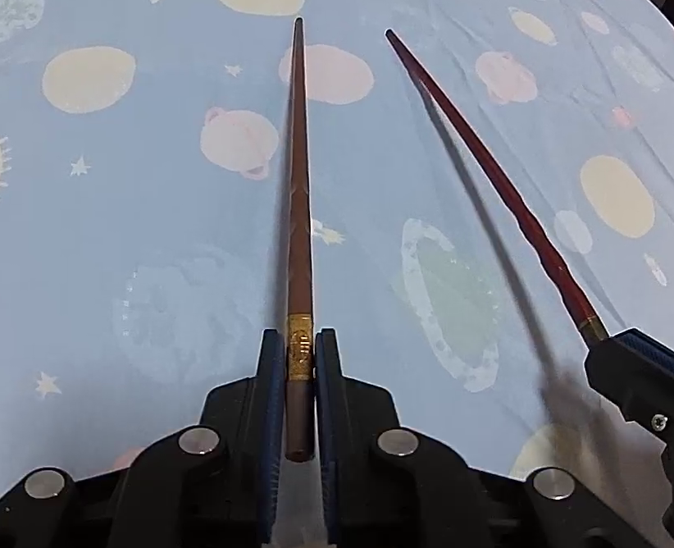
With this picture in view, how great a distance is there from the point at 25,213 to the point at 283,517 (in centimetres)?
15.0

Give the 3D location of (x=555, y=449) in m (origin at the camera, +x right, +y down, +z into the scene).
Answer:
(0.083, 0.068, 0.171)

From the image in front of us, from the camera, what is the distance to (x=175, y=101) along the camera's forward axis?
21.6cm

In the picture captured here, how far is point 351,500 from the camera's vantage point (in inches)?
3.00

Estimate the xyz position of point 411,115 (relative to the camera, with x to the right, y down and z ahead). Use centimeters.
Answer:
(3.7, -7.7, 23.9)

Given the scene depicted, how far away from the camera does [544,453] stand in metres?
0.170

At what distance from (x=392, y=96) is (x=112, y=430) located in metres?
0.198

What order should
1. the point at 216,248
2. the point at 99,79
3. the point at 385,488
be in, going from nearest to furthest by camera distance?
the point at 385,488 < the point at 216,248 < the point at 99,79

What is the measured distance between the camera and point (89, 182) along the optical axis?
187 mm

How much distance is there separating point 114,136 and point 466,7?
0.807 feet

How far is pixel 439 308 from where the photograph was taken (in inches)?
7.54

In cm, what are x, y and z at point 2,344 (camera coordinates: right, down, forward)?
(-11.8, 2.9, 15.0)

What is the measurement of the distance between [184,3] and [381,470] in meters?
0.272

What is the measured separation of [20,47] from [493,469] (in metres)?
0.299

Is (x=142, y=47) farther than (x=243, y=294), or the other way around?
(x=142, y=47)

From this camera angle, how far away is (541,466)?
0.549 ft

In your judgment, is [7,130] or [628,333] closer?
[628,333]

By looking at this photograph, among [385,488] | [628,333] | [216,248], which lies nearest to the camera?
[385,488]

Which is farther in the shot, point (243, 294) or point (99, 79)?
point (99, 79)

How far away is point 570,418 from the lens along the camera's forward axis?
0.584 ft

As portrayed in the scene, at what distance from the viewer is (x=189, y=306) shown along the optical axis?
0.567 feet

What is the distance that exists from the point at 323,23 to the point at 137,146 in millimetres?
135

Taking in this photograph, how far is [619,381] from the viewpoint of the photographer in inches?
5.61
